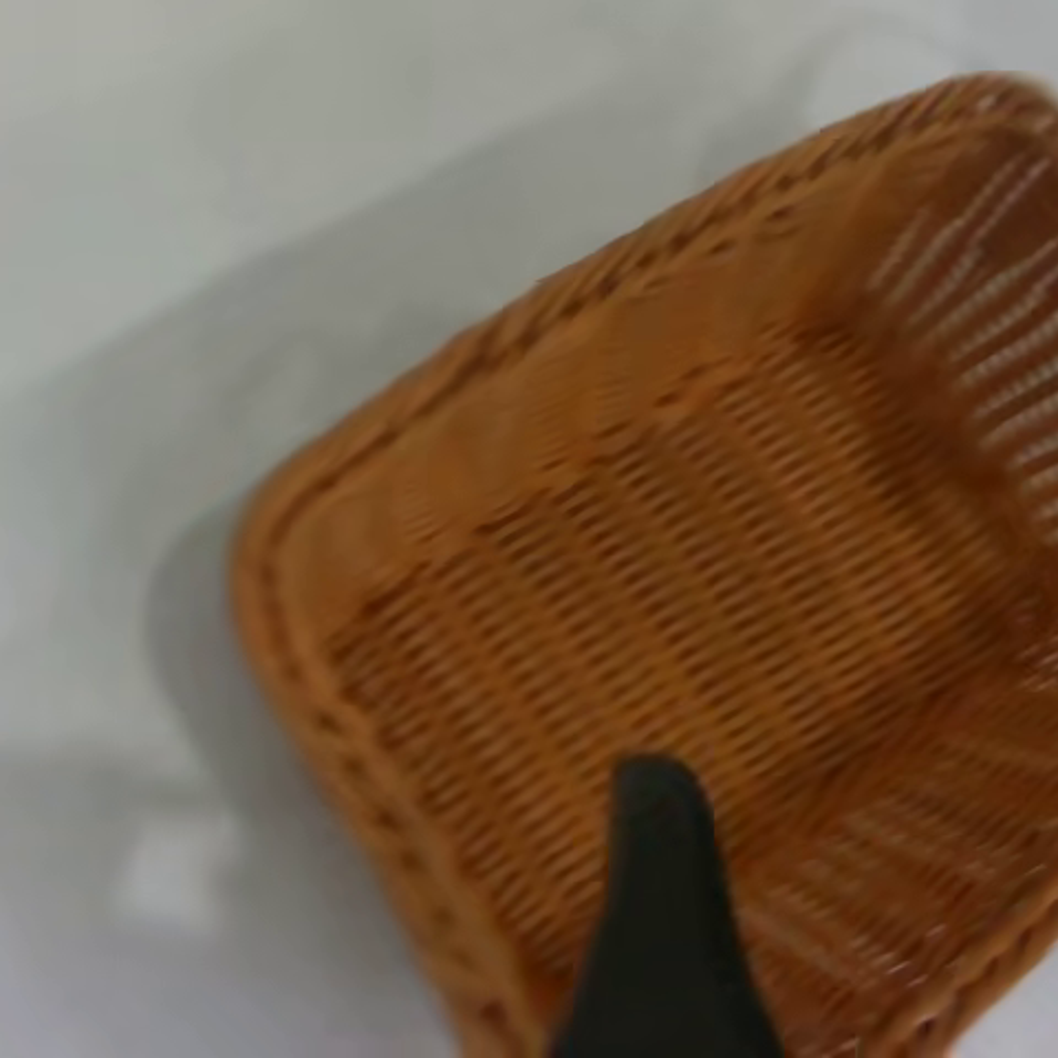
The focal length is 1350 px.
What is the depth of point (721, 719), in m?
0.409
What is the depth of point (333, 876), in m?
0.382
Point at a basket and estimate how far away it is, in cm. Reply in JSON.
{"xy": [719, 598], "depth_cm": 41.7}
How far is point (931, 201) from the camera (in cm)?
41.4
